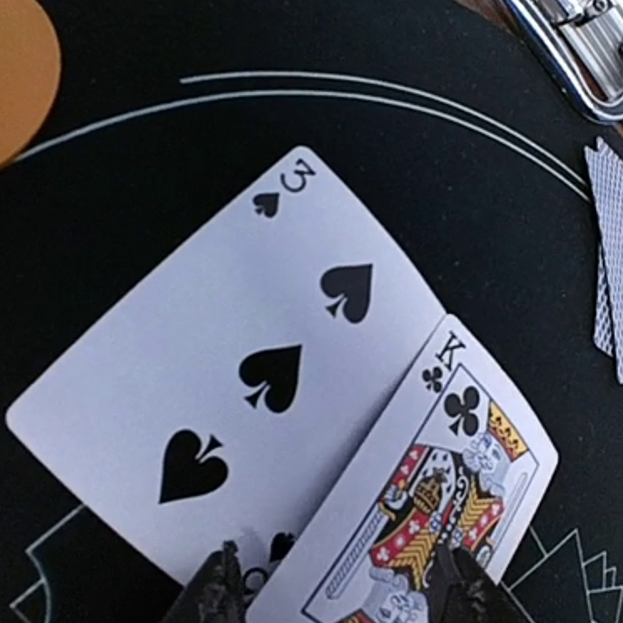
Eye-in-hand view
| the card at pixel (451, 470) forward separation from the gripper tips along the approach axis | 35 mm. |
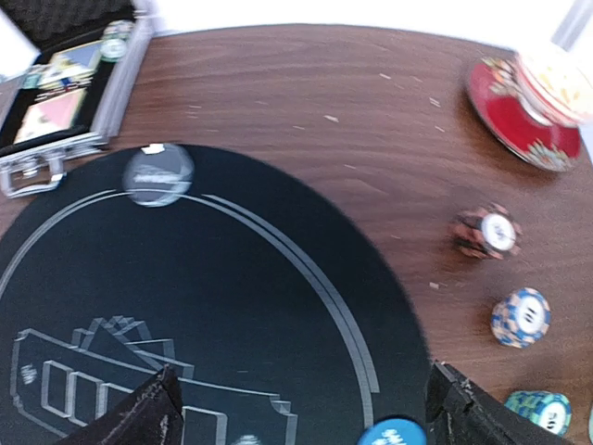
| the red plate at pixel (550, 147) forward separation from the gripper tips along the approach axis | 209 mm. |
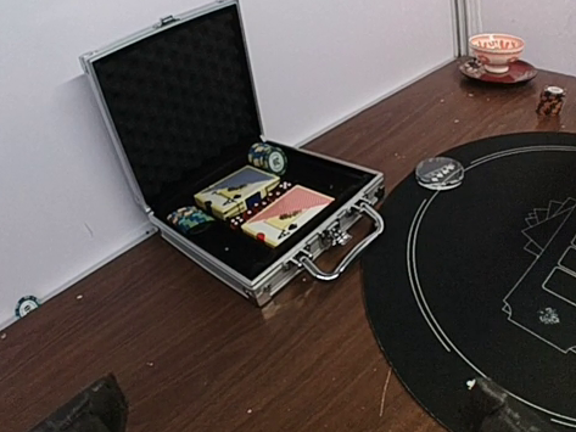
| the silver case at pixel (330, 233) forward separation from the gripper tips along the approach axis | 292 mm. |
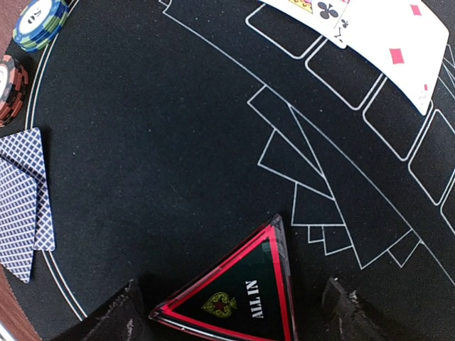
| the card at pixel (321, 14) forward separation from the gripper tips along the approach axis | 60 mm. |
